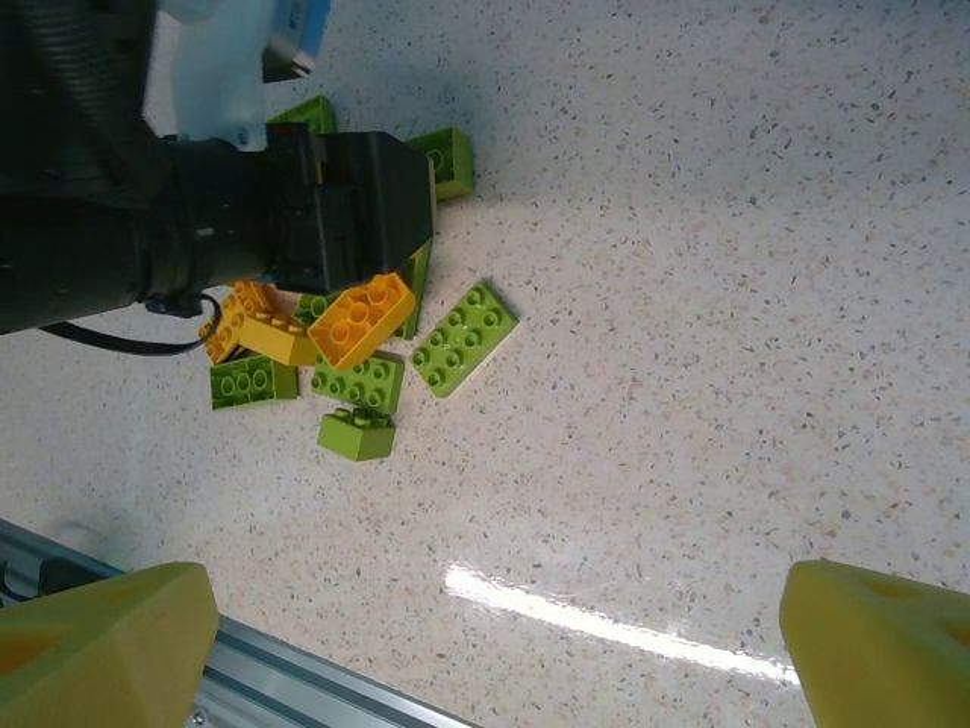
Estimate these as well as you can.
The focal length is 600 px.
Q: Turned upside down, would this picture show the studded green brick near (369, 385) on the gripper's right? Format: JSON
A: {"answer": "yes"}
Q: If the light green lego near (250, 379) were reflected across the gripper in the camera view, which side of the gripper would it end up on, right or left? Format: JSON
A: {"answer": "right"}
